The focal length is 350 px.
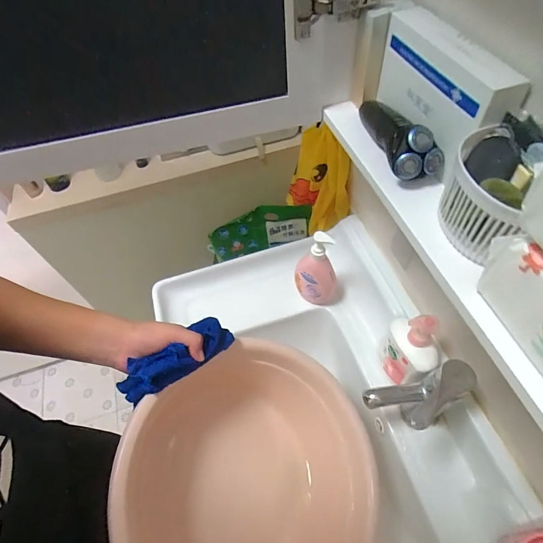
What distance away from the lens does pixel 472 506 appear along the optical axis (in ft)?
1.773

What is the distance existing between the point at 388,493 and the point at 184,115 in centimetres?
69.5

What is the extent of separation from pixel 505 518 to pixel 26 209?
113.3 centimetres

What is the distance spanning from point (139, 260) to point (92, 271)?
12.7 cm

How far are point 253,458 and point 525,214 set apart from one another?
1.761ft

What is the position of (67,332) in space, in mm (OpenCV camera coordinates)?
(-258, 77, 445)

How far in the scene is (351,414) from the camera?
57.4cm

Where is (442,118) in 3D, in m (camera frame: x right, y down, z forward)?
(0.189, -0.169, 0.391)

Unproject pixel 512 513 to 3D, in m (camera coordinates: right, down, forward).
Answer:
(0.340, 0.342, 0.498)

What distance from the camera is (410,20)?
0.398 metres

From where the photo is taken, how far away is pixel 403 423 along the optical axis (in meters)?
0.621

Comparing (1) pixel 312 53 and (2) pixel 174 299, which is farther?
(2) pixel 174 299

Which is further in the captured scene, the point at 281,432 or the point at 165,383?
the point at 281,432

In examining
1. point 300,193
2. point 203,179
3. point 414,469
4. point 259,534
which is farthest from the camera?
point 203,179

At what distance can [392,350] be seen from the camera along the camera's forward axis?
598mm

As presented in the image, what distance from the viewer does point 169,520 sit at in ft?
1.695

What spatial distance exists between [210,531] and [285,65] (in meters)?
0.659

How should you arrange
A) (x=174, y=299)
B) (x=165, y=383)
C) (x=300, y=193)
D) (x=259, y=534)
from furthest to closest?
(x=300, y=193) → (x=174, y=299) → (x=259, y=534) → (x=165, y=383)

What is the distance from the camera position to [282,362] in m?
0.548

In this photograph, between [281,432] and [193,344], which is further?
[281,432]

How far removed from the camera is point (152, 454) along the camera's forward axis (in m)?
0.588

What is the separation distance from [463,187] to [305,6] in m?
0.274

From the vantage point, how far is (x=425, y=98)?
41.3 centimetres
